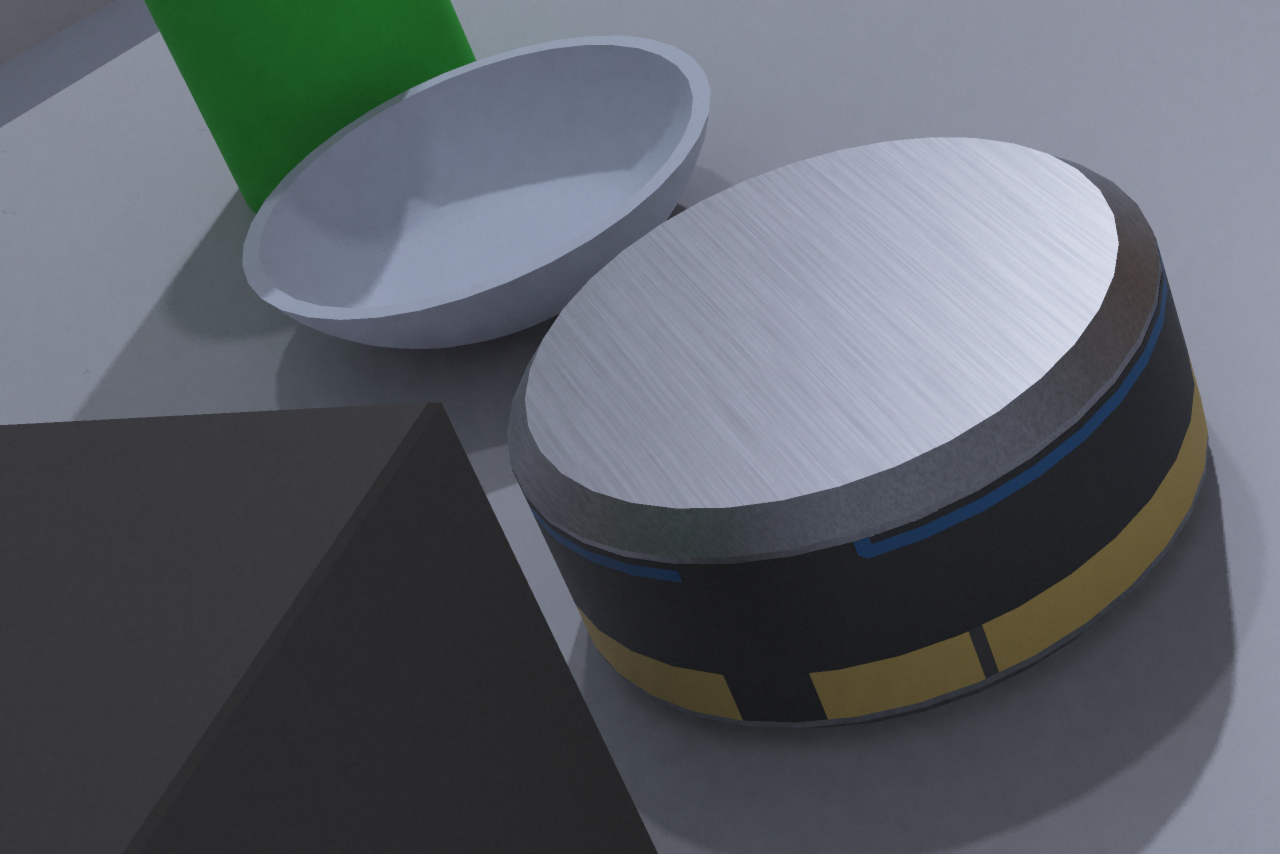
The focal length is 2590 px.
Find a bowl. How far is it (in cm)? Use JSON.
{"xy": [482, 193], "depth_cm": 44.9}
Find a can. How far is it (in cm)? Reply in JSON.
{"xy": [863, 432], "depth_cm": 29.7}
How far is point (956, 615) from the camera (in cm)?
29.7
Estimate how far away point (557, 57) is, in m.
0.45
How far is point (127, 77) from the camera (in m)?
0.56
